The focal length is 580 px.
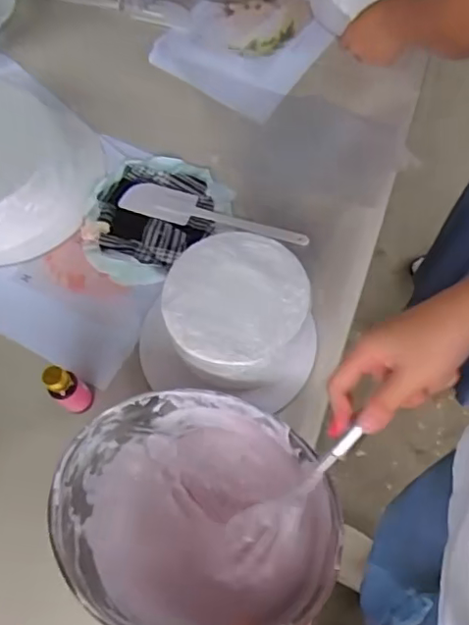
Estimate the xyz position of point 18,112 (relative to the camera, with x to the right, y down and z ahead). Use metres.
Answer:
(-0.271, -0.251, 0.761)

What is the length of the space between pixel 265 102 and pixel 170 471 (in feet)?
1.750

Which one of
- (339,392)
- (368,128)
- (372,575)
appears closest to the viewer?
(339,392)

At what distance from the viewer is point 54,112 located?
0.792 meters

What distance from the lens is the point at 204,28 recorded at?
2.819ft

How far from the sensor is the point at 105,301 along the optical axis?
2.250 feet

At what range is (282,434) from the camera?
0.556 meters

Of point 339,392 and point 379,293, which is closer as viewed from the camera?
point 339,392

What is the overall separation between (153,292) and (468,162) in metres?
0.994

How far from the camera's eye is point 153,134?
771 millimetres

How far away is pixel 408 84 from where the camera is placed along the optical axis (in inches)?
31.31

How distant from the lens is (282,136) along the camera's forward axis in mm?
743

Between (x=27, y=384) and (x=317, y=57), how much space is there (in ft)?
1.938

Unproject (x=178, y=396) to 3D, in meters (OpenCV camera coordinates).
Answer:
(-0.054, 0.082, 0.559)

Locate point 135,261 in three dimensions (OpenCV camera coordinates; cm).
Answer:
(-11.5, -5.9, 68.7)

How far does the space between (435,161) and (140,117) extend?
82.2 centimetres

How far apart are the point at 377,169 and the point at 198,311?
331mm

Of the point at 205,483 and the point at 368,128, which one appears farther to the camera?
the point at 368,128

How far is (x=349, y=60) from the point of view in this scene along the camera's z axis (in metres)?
0.817

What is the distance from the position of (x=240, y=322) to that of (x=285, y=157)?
269mm

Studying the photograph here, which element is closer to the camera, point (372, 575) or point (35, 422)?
point (35, 422)

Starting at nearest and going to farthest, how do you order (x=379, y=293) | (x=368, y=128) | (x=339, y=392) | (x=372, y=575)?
1. (x=339, y=392)
2. (x=368, y=128)
3. (x=372, y=575)
4. (x=379, y=293)

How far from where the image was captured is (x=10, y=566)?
57.6 centimetres
